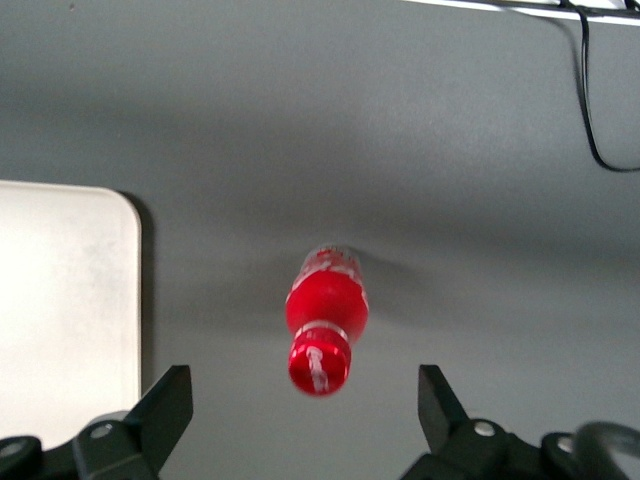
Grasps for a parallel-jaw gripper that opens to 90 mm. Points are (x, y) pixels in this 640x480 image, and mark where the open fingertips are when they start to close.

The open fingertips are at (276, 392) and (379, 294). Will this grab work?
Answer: Yes

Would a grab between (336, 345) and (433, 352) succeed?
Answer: No

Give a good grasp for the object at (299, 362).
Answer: [[272, 336], [368, 343]]

